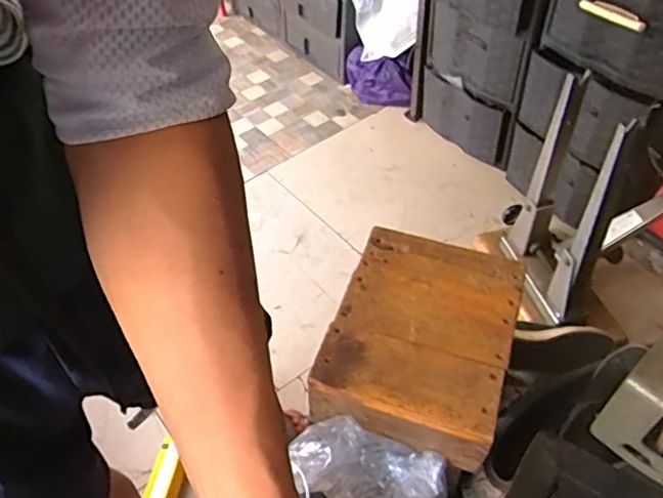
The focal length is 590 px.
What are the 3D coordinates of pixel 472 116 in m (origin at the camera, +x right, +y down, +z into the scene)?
(0.394, -0.371, 1.652)

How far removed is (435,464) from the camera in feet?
2.671

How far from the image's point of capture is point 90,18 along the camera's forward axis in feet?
0.783

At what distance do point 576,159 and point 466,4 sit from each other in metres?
0.463

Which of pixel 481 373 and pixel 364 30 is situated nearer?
pixel 481 373

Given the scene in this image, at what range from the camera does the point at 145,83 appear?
0.267 meters

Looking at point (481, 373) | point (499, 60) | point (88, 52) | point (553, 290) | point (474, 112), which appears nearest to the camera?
point (88, 52)

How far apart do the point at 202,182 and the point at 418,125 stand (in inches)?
64.78

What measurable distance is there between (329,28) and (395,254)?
4.198 ft

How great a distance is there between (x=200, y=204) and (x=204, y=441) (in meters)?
0.108

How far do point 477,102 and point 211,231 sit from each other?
1463mm

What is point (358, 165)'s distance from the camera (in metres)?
1.786

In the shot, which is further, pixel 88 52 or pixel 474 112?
pixel 474 112

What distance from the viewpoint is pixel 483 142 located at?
5.449 ft

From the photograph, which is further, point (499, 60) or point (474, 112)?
point (474, 112)

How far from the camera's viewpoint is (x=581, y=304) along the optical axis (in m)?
1.277

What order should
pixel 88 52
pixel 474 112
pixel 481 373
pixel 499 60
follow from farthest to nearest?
pixel 474 112 > pixel 499 60 > pixel 481 373 > pixel 88 52

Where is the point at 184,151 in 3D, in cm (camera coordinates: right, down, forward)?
(-6.9, -4.6, 27.9)

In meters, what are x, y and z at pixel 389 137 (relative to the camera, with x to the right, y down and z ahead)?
(0.181, -0.347, 1.842)

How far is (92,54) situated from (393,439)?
2.326 ft

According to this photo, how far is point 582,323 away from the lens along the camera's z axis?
123.7cm

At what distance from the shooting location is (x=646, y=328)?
1.329m

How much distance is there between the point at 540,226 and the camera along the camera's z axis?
4.454 feet
